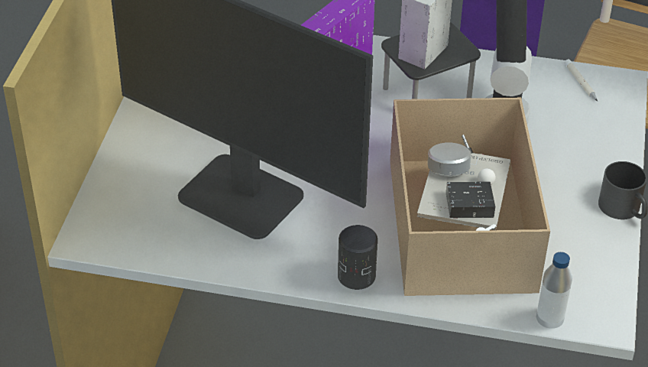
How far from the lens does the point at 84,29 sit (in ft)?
8.899

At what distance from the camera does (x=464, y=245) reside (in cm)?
254.2

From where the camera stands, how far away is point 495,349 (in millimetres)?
3764

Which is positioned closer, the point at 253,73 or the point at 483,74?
the point at 253,73

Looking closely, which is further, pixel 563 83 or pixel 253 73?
pixel 563 83

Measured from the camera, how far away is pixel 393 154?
9.268 ft

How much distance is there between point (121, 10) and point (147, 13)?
7.2 centimetres

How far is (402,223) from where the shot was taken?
2647 mm

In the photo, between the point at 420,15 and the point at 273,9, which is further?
the point at 273,9

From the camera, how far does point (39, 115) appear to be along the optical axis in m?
2.531

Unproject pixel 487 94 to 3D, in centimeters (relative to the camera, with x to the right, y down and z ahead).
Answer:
(36.6, -19.9, 306.9)

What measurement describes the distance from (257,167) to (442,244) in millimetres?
447

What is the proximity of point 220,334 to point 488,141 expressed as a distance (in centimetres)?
122.0

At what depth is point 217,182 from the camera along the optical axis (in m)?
2.838

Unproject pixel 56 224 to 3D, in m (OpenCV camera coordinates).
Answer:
(-0.528, 0.081, 2.721)

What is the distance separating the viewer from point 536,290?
2.636 meters

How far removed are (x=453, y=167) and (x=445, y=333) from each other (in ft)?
3.945
